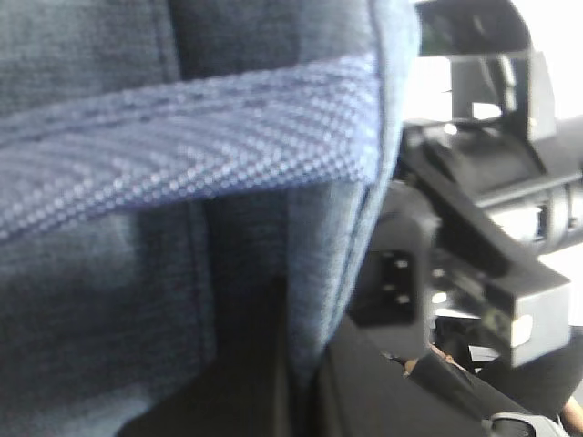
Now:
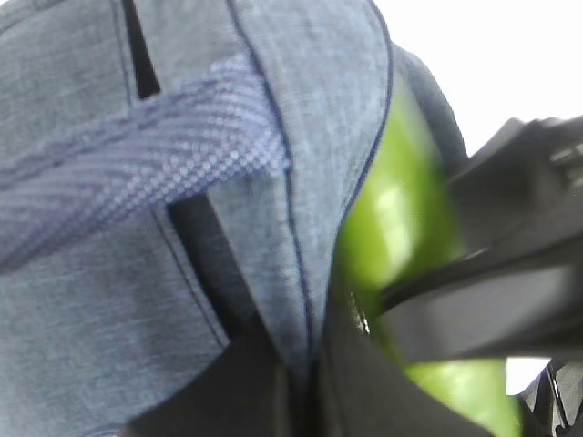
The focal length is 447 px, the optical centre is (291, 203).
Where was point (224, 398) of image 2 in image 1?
on the gripper
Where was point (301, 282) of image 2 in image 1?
moved
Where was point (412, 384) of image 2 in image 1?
on the gripper
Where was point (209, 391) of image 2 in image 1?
on the gripper
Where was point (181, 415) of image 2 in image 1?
on the gripper
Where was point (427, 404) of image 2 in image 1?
on the gripper
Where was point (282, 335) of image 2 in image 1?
on the gripper
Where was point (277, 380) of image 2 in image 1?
on the gripper
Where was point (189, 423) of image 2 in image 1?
on the gripper
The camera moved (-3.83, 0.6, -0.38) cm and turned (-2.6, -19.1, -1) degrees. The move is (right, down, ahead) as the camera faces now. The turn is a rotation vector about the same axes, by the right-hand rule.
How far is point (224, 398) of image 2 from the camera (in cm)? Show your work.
Same point in image 1: it moves with the camera, so can't triangulate
Depth ≈ 6.5 cm
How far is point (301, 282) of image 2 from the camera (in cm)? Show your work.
Same point in image 1: it moved, so can't triangulate
Depth ≈ 9.1 cm
